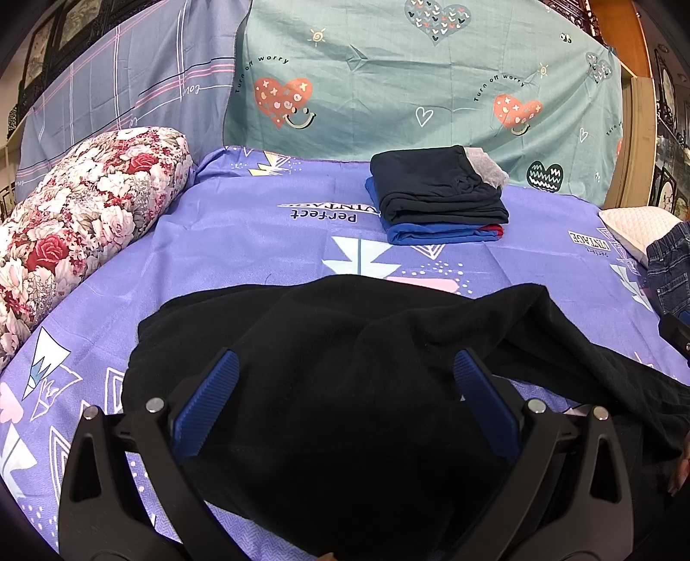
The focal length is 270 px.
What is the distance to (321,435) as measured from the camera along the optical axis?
0.116 metres

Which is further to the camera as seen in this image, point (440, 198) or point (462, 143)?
point (462, 143)

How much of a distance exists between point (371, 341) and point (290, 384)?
5.3 centimetres

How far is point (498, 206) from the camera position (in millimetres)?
363

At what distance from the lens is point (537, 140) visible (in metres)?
0.513

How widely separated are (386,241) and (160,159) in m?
0.479

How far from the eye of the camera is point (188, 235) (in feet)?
1.238

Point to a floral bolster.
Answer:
[77,215]

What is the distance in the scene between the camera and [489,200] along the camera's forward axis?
14.08 inches

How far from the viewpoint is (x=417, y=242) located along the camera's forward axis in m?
0.371

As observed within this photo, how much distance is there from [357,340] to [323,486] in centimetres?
8.7

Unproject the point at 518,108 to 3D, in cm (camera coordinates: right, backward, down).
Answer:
(43.9, -46.3, -42.1)

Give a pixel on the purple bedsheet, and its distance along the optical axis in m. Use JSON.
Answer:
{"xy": [267, 254], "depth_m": 0.340}

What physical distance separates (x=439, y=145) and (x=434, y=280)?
413mm

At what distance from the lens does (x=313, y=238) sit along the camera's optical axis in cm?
36.6

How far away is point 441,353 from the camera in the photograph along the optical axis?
0.487 ft

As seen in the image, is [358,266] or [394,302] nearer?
[394,302]

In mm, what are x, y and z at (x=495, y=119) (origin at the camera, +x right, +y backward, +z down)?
(369, -491, -380)

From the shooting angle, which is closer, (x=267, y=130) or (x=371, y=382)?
(x=371, y=382)
